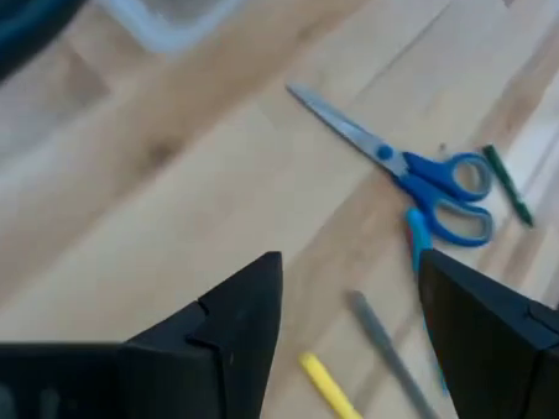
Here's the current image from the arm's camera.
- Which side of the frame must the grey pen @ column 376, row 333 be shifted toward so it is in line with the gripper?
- left
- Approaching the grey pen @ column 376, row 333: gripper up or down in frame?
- down
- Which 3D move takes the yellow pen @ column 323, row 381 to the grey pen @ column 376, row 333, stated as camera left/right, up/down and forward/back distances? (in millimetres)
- 35 mm right; 19 mm up; 29 mm forward
